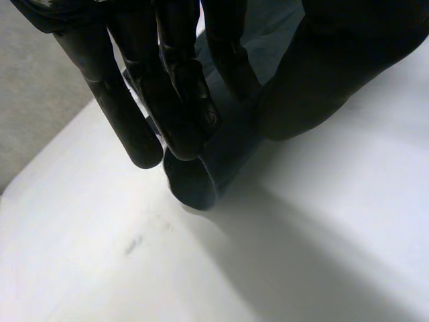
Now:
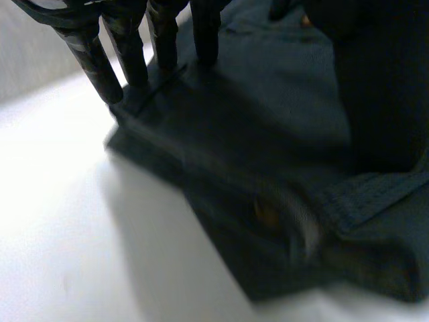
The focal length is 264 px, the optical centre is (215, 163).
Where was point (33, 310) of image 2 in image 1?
[133, 166]
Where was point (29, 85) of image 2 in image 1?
[49, 61]
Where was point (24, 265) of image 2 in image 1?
[116, 157]
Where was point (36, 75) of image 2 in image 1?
[51, 52]
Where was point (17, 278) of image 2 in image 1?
[116, 162]
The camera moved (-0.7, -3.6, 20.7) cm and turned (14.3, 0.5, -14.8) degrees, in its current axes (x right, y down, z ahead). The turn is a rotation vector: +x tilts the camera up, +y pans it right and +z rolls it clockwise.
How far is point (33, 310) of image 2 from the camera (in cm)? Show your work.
Same point in image 1: (133, 166)
Lens distortion: small
With the camera's turn undone = (133, 166) rotated by (-14.3, -0.5, 14.8) degrees = (122, 210)
Parallax in y = 210 - 310 = -100 px
Pixels from centre = 210 - 163 = 47 px
Depth = (focal length * move down - pixels from centre * move ahead) / parallax = (264 * (-3.6) - 47 * 20.7) / (-100) = (-950.4 - 972.9) / (-100) = -1923.3 / (-100) = 19.2 cm
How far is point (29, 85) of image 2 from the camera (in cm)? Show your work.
Same point in image 1: (49, 61)
Lens distortion: small
With the camera's turn undone = (49, 61) rotated by (-14.3, -0.5, 14.8) degrees = (80, 95)
Parallax in x = 80 - 29 = 51 px
Pixels from centre = 80 - 215 = -135 px
Depth = (focal length * move right - pixels from centre * move ahead) / parallax = (264 * (-0.7) - (-135) * 20.7) / 51 = (-184.8 - (-2794.5)) / 51 = 2609.7 / 51 = 51.2 cm
